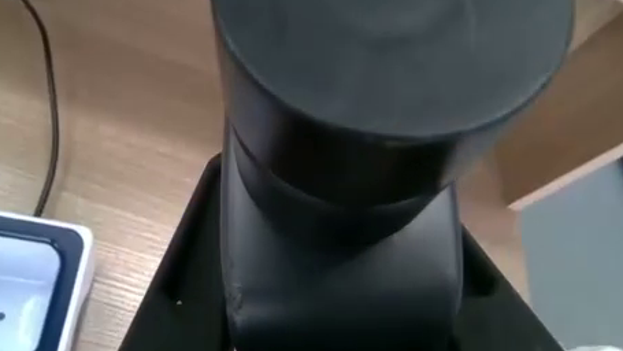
Find the depth of the spot at pixel (x=75, y=80). [centimeters]

38 centimetres

the depth at the spot at pixel (x=249, y=211)? [centimeters]

7 centimetres

From the camera's point of view, is the spot at pixel (x=62, y=259) more than 20 centimetres away? Return a boolean.

True

Is the spot at pixel (x=318, y=316) more in the foreground than the spot at pixel (x=601, y=80)? Return a boolean.

True

how far between the spot at pixel (x=62, y=259) and the spot at pixel (x=102, y=159)
[centimeters]

13 centimetres

What depth does the camera see the spot at pixel (x=102, y=159) at? [centimeters]

36 centimetres

Length of the straight line joining the spot at pixel (x=249, y=211) and the spot at pixel (x=601, y=80)? [centimeters]

49 centimetres

